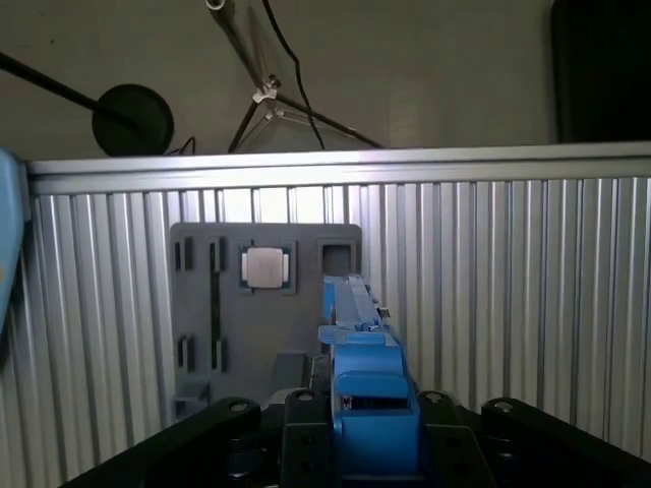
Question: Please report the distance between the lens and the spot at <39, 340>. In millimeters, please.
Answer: about 444mm

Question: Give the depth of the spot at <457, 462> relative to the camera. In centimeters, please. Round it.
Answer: about 8cm

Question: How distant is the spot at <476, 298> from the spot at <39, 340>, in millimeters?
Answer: about 491mm

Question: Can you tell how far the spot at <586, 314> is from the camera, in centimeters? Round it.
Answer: about 45cm

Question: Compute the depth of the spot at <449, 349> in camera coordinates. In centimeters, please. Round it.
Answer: about 45cm

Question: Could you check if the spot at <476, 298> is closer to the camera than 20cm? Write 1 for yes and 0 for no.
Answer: 0

